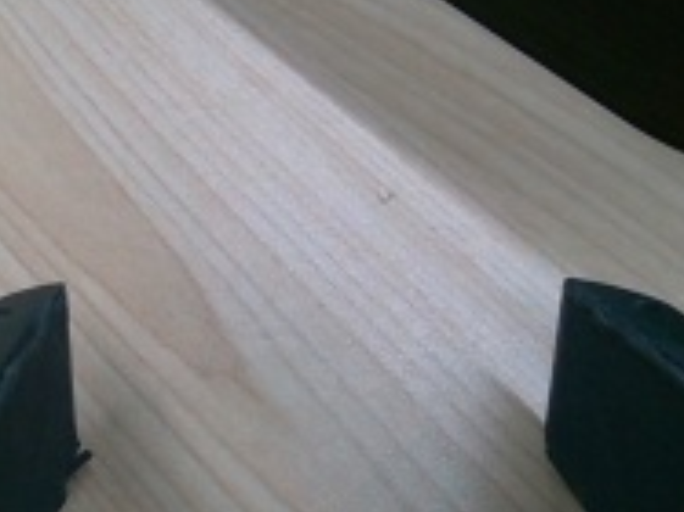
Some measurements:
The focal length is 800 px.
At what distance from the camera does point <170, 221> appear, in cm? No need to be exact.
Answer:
The camera is 12 cm from point <170, 221>.
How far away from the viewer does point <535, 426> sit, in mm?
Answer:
Around 110 mm.
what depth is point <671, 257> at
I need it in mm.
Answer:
Roughly 127 mm.
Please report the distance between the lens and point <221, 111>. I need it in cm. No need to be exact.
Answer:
I'd say 13 cm.
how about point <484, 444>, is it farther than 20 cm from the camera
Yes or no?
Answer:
No
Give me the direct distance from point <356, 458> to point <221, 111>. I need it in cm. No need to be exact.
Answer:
They're about 6 cm apart.
